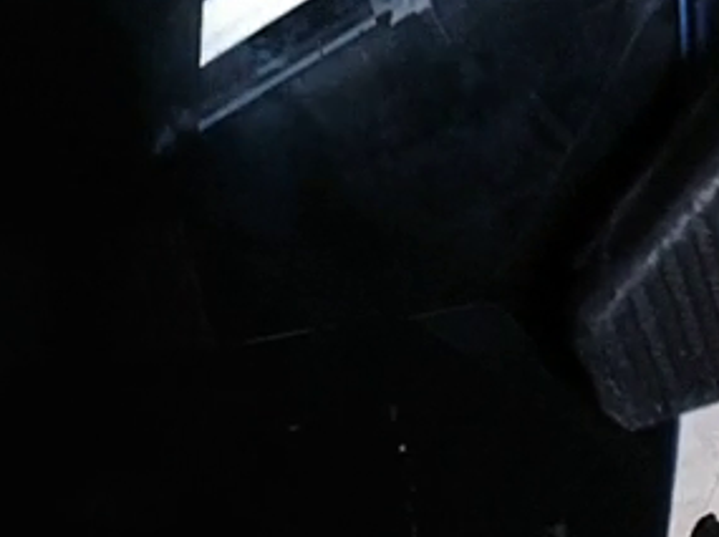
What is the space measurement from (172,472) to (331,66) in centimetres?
3.5

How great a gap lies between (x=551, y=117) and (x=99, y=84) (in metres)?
0.04

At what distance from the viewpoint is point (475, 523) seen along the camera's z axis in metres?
0.08

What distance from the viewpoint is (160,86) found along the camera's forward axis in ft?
0.20

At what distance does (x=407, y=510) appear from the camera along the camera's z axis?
0.08m

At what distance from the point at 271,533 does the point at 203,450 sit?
1.0 cm

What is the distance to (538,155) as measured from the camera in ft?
0.23

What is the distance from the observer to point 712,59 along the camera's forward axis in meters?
0.07

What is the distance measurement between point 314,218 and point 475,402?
2.2 cm

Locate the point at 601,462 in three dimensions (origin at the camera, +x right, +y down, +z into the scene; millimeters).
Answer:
(23, 18, 81)

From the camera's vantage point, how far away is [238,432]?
0.234 feet

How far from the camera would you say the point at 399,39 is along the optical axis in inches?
2.57

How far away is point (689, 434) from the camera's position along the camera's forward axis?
394mm

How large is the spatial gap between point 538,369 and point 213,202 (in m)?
0.03

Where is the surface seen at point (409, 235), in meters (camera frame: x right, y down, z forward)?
(0.004, -0.003, 0.070)

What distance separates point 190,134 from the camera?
64 mm

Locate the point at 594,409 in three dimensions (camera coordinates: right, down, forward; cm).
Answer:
(2.1, 1.3, 7.9)
